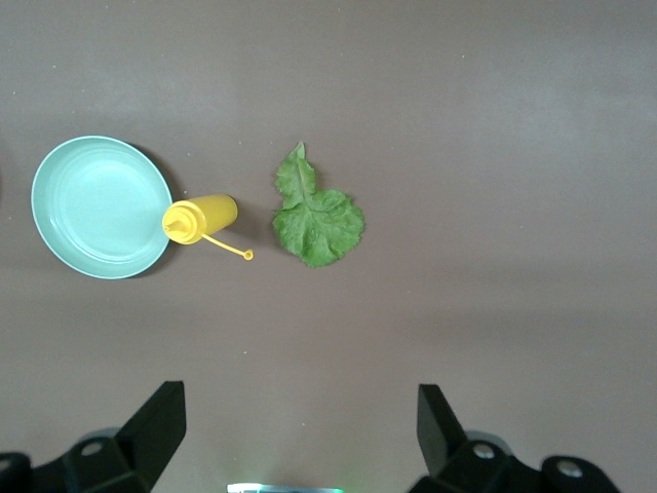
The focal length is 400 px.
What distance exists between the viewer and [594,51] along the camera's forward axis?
51.0 cm

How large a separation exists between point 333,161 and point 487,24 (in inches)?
10.39

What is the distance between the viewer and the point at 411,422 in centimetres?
62.9

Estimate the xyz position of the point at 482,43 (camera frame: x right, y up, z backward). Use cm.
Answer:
(19.7, 26.6, -51.2)

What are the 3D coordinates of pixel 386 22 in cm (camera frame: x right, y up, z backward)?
(7.2, 29.2, -51.0)

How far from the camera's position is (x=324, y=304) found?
1.942 feet

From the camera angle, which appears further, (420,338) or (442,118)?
(420,338)

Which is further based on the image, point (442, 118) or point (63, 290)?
point (63, 290)

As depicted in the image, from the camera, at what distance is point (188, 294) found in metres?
0.595

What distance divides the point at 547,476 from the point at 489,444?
15 millimetres

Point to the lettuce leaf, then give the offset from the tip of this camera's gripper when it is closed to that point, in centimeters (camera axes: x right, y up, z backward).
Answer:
[319, 218], offset (-0.5, 10.2, -39.2)

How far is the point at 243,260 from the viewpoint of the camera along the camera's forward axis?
1.907 feet

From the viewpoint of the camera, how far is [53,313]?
0.607 metres

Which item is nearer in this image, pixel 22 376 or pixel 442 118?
pixel 442 118

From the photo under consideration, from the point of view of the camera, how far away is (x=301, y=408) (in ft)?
2.065

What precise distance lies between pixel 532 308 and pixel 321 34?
19.13 inches

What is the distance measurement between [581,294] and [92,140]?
72.0cm

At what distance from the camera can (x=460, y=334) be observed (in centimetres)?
59.6
